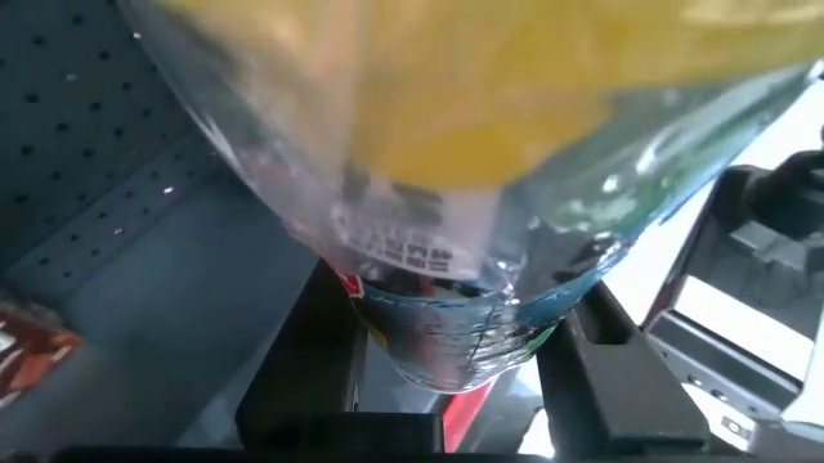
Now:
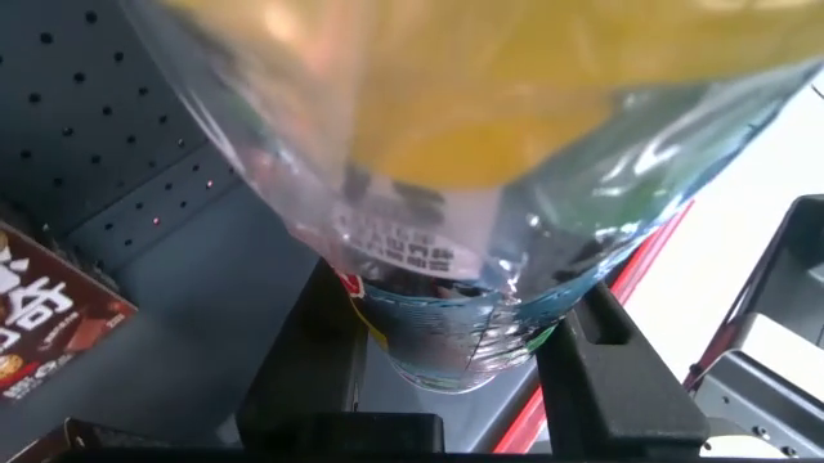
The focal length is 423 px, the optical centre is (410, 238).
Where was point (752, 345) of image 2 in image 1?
[683, 305]
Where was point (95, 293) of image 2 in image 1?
[37, 329]
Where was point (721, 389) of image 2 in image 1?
[661, 345]
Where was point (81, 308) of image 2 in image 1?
[24, 344]
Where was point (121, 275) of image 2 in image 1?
[62, 308]
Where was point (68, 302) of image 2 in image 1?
[10, 340]
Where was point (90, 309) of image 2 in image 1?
[33, 345]
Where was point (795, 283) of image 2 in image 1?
[718, 244]
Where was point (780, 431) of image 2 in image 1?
[709, 376]
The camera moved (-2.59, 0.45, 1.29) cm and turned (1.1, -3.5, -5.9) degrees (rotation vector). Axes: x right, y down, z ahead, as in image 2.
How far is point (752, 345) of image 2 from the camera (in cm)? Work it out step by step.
Match in image 1: (683, 305)
Lens distortion: small
Without the rotation = (683, 305) rotated by (-1.1, 3.5, 5.9) degrees = (713, 347)
Shift in x = 713 − 752 = -39 px
Pixels from centre = 713 − 410 = 303 px
Depth = (focal length × move right − pixels from centre × move ahead) / shift = (423 × (-2.59) − 303 × 1.29) / (-39) = (-1095.57 − 390.87) / (-39) = -1486.44 / (-39) = 38.1 cm
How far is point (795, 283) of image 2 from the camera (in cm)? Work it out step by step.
Match in image 1: (718, 244)
Lens distortion: small
Without the rotation = (718, 244) rotated by (-1.1, 3.5, 5.9) degrees = (757, 287)
Shift in x = 757 − 795 = -38 px
Pixels from centre = 757 − 410 = 347 px
Depth = (focal length × move right − pixels from centre × move ahead) / shift = (423 × (-2.59) − 347 × 1.29) / (-38) = (-1095.57 − 447.63) / (-38) = -1543.2 / (-38) = 40.6 cm
